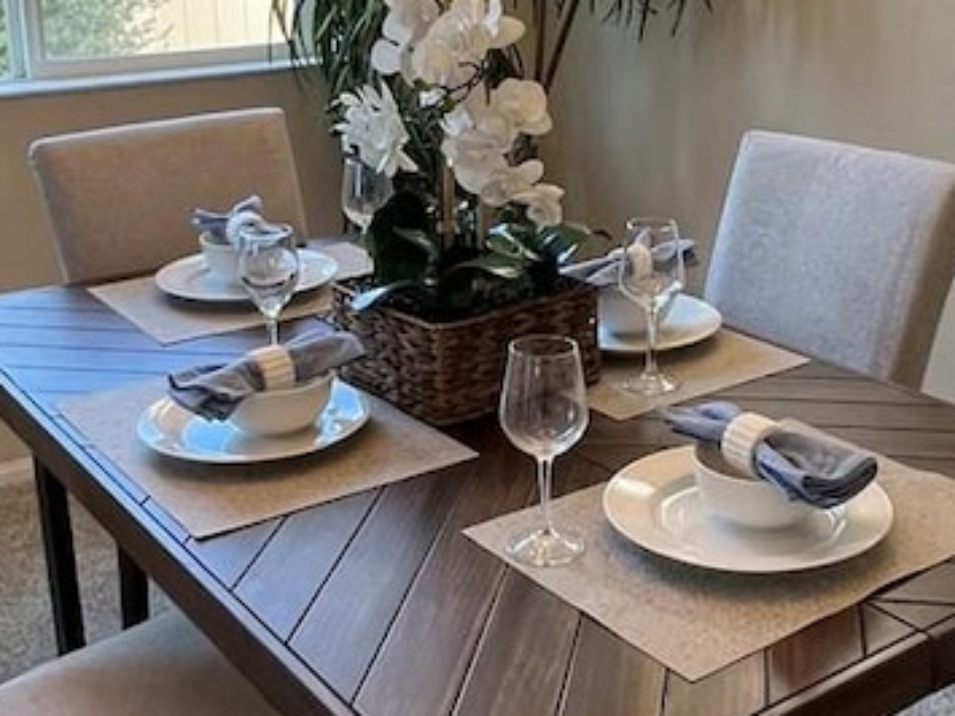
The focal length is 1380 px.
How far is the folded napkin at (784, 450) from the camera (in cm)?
129.4
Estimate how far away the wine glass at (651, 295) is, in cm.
165.5
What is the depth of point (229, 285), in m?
2.100
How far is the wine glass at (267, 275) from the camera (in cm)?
170.9
